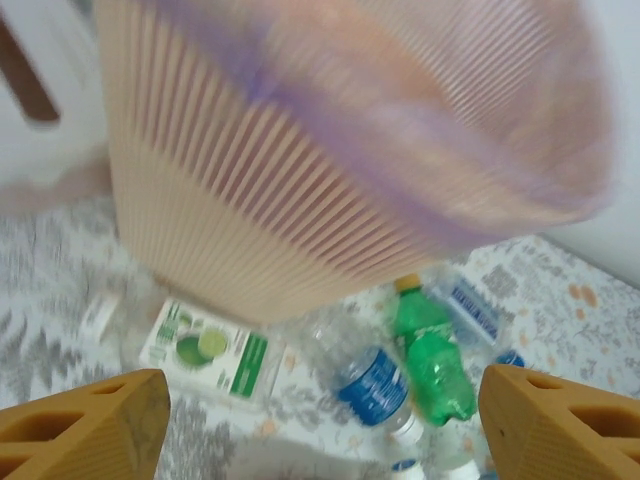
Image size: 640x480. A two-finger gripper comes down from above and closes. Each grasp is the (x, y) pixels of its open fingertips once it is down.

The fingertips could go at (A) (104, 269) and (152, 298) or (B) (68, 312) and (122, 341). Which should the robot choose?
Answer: B

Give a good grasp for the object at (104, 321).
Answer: [[77, 299], [122, 340]]

